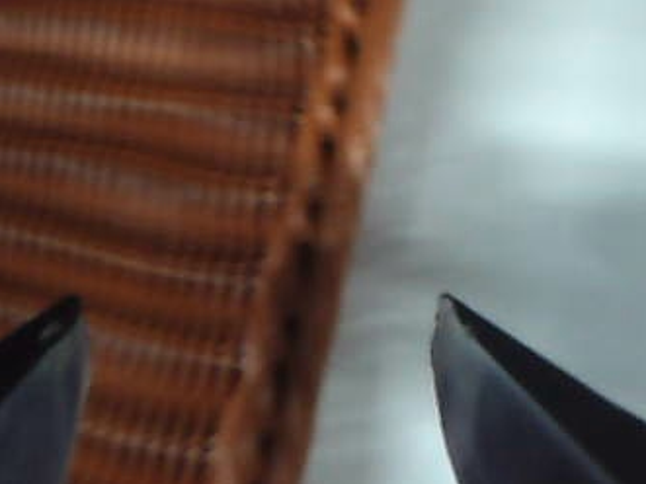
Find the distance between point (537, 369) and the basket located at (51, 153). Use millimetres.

181 millimeters

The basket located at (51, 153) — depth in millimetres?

252 millimeters

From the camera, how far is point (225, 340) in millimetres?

233 millimeters

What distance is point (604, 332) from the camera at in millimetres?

209 millimeters

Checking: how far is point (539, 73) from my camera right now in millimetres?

219 millimeters

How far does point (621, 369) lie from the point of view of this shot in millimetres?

207 millimeters

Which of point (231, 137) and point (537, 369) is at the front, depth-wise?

point (537, 369)

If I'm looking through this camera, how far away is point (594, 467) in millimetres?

90 millimeters

